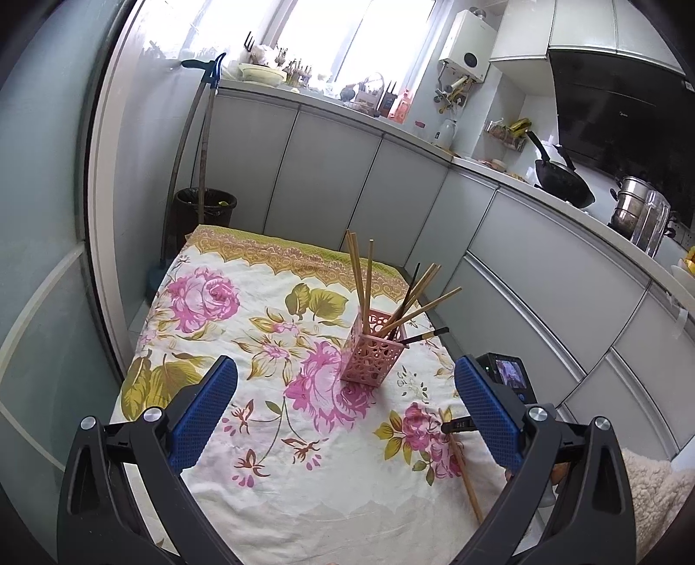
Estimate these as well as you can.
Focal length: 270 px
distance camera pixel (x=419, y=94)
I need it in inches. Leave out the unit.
57.1
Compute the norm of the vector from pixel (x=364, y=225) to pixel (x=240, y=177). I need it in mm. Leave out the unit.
651
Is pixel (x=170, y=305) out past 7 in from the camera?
Yep
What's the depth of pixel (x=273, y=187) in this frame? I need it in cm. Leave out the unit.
113.0
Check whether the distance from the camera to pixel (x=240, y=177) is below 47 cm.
Nope
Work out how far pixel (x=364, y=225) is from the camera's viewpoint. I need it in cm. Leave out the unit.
133.8
